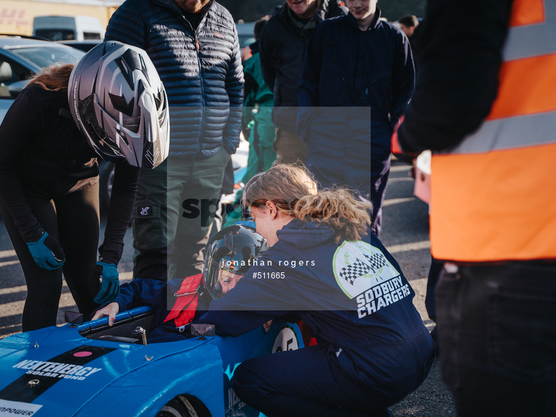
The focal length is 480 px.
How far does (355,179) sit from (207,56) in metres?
1.22

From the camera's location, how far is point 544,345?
0.96 m

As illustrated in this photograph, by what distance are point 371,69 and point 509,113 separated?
2.21 m

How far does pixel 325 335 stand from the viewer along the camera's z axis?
1.87 m

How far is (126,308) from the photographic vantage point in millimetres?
2289

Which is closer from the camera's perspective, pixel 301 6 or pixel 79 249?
pixel 79 249

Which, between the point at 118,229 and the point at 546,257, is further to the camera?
the point at 118,229

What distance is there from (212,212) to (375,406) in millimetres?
1746

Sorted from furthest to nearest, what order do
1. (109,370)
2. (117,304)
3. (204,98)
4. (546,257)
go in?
(204,98) → (117,304) → (109,370) → (546,257)

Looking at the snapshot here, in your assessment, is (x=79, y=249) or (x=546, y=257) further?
(x=79, y=249)

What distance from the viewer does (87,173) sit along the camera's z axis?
227 cm

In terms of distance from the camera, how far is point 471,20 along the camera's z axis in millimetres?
966

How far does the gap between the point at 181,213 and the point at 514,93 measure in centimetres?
234

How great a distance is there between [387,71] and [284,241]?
5.67 ft

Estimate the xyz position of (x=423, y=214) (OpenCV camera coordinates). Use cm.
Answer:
(174, 7, 577)

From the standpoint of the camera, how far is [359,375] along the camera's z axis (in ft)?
5.74

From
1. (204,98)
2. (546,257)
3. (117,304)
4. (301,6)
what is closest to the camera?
(546,257)

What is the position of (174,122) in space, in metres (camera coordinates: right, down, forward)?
(-0.60, -0.50, 2.77)

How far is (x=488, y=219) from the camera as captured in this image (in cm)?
103

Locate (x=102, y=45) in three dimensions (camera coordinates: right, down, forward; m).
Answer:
(-0.72, -0.67, 1.98)

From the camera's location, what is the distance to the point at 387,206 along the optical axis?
602 cm

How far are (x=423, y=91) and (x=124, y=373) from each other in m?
1.18

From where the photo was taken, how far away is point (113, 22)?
8.55ft
